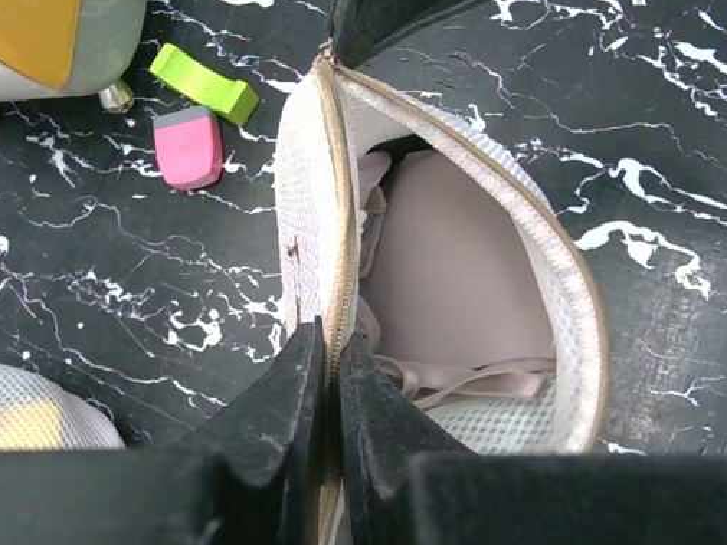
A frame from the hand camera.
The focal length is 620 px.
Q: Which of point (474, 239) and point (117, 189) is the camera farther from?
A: point (117, 189)
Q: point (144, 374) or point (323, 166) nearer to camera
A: point (323, 166)
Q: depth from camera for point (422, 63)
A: 42.4 cm
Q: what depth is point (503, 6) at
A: 42.0 cm
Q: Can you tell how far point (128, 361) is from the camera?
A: 42.8 cm
